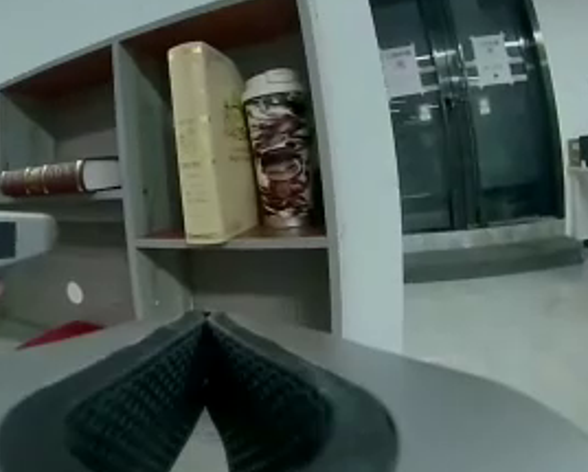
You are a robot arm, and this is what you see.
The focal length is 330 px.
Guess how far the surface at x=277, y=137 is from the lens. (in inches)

14.8 inches

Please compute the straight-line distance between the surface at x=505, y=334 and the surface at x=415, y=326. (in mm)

551 millimetres

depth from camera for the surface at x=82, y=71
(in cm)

41.1 centimetres

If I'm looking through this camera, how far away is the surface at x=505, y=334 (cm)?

193.8 centimetres

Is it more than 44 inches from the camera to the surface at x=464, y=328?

yep

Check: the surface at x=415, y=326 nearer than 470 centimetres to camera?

yep

